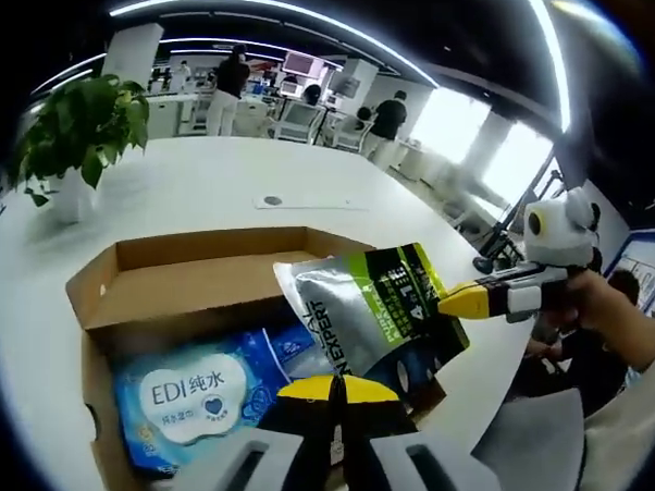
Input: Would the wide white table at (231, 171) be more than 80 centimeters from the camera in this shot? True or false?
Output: false
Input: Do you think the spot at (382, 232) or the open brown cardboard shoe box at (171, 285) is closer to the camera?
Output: the open brown cardboard shoe box at (171, 285)
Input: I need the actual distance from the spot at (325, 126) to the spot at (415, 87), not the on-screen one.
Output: approx. 311.3 centimeters
